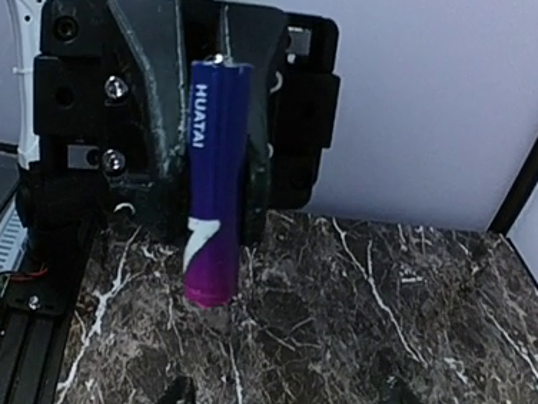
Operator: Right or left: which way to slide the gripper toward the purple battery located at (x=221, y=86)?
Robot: Left
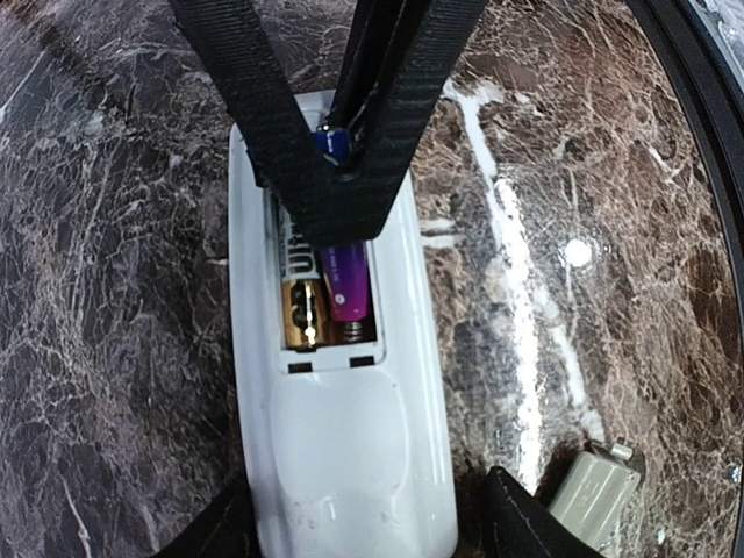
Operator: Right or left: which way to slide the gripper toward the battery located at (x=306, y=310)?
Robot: Left
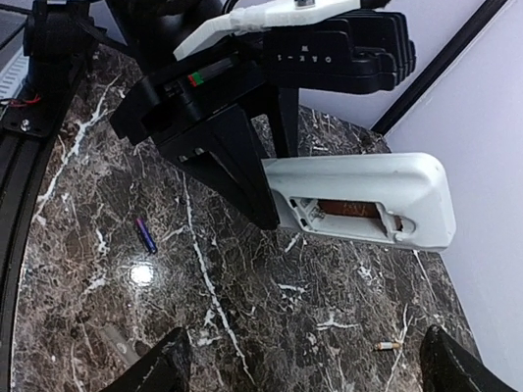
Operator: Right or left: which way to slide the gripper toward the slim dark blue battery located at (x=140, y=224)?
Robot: Left
